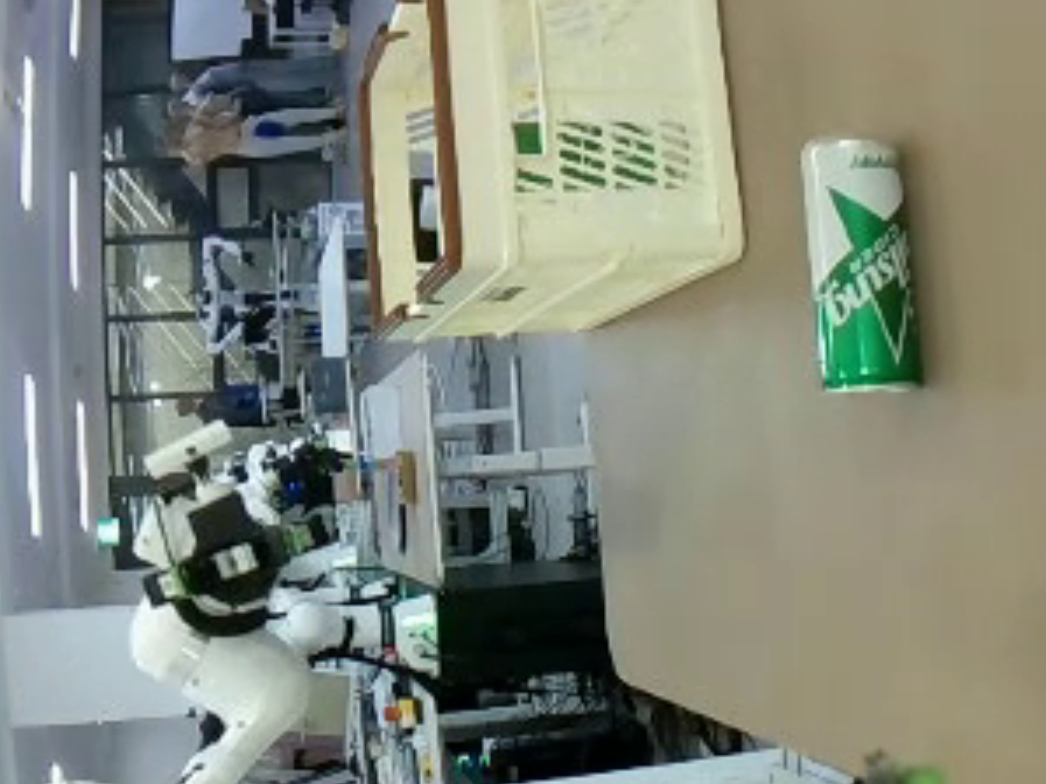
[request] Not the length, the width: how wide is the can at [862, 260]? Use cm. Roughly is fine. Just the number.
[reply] 5
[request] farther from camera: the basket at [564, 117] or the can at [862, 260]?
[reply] basket
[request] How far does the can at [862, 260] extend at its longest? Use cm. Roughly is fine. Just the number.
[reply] 13
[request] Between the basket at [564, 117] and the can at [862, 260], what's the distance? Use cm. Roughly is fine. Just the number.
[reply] 26
